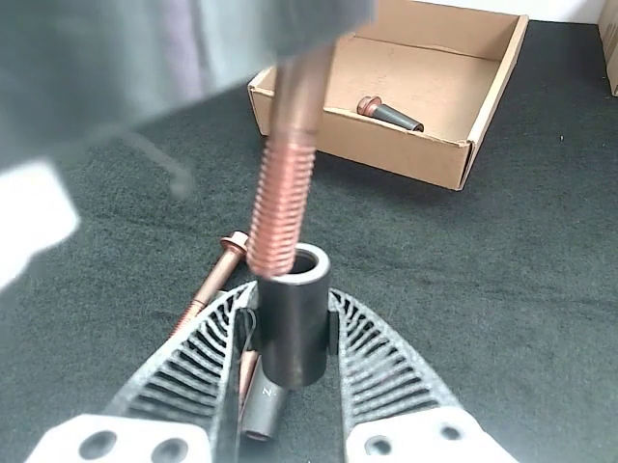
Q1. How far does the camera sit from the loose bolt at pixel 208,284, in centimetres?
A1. 24.4 centimetres, roughly.

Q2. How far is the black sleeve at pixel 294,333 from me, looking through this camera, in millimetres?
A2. 116 millimetres or so.

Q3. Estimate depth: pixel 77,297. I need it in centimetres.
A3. It's 26.8 centimetres away.

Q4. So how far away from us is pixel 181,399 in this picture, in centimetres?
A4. The depth is 8.7 centimetres.

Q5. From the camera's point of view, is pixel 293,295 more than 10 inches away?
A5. Nope.

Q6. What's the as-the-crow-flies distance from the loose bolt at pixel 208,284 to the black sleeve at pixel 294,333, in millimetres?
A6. Roughly 138 millimetres.

